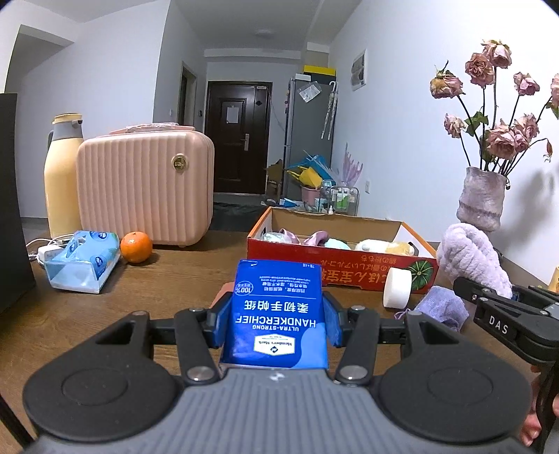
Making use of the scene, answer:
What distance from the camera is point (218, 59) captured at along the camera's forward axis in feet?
12.752

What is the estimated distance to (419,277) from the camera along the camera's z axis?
0.387 meters

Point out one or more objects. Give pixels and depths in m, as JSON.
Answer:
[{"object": "tissue pack", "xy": [82, 259], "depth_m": 0.307}, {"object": "red cardboard box", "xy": [335, 269], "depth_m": 0.400}, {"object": "blue handkerchief pack", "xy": [276, 314], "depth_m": 0.126}, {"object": "wooden table", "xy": [167, 278], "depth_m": 0.397}]

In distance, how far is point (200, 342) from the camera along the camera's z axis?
0.077 metres

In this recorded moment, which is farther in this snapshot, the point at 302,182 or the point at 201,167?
the point at 302,182

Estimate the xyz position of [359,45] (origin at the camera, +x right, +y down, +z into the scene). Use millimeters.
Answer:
(759, -1762, 1897)

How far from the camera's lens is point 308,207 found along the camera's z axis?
2.713m

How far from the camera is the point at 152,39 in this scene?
195.8cm

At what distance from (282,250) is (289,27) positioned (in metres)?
3.744

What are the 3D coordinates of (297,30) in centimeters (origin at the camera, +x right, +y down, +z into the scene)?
(27.8, -288.7, 290.1)

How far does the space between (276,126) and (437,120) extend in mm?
3820

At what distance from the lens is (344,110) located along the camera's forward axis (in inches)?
96.23

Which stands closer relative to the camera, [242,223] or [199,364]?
[199,364]

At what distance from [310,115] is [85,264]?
2.944 m

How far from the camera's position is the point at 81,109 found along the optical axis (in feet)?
6.898

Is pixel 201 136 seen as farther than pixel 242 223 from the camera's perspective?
No

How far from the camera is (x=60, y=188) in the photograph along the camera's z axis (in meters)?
0.444

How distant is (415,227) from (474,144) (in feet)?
1.861
